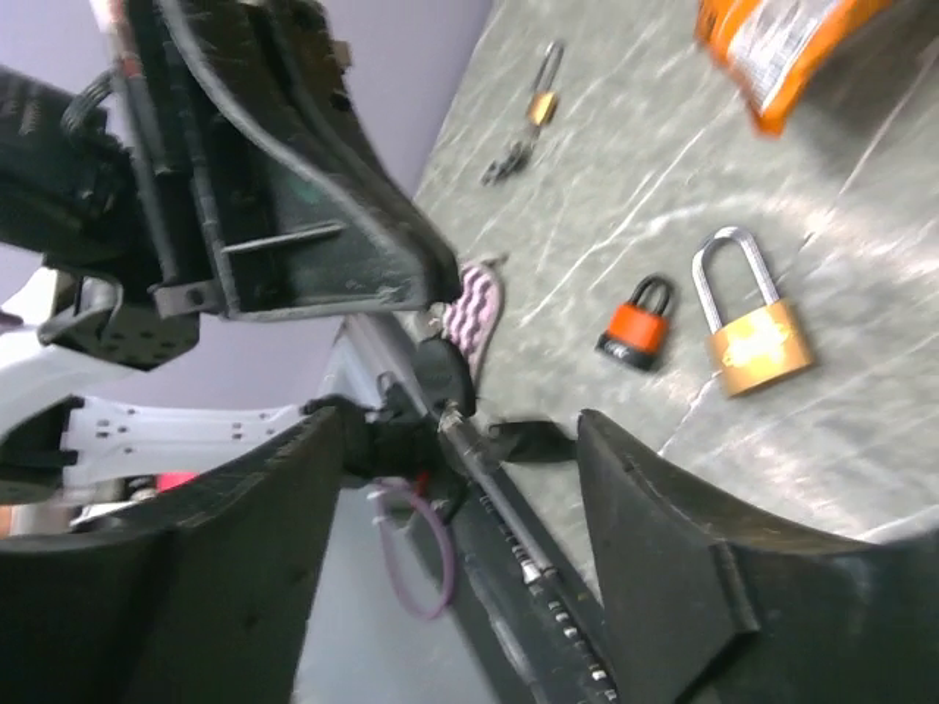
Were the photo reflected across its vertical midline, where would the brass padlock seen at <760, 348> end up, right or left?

left

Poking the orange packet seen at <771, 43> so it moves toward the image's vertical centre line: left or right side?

right

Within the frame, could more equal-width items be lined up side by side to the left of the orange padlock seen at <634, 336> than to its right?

yes

